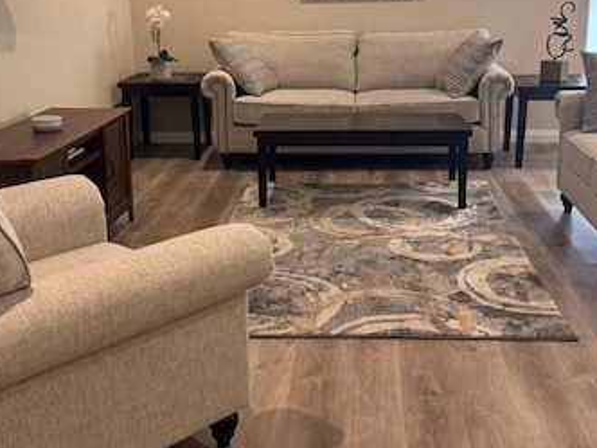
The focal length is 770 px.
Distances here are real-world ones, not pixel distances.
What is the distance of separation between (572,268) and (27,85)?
2864mm

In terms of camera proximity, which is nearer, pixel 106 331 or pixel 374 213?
pixel 106 331

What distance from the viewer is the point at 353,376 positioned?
2589mm

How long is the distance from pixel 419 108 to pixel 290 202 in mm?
1149

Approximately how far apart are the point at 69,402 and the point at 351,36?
4.23 metres

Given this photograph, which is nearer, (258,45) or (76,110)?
(76,110)

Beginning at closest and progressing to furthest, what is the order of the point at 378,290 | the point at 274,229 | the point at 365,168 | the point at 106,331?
the point at 106,331 → the point at 378,290 → the point at 274,229 → the point at 365,168

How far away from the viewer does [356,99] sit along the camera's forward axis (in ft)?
16.8

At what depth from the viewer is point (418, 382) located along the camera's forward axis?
254 cm

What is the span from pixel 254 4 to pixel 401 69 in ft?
4.17

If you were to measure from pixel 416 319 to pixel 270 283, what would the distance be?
26.8 inches

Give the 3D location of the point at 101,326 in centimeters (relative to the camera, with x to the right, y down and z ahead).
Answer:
(-43, 22, 172)

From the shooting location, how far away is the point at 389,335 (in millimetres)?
2844

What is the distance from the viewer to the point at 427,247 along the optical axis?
12.1 ft

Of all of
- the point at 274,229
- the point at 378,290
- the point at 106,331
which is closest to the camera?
the point at 106,331

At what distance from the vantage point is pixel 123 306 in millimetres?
1743

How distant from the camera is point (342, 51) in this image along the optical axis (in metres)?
5.46

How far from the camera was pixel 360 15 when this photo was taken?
573 cm

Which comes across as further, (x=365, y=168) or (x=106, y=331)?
(x=365, y=168)

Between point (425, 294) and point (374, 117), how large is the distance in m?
1.63

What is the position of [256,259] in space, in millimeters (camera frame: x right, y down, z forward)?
(-106, 89, 1974)

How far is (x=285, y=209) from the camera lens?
431cm

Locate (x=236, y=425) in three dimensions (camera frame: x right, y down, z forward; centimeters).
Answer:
(-18, 57, 226)
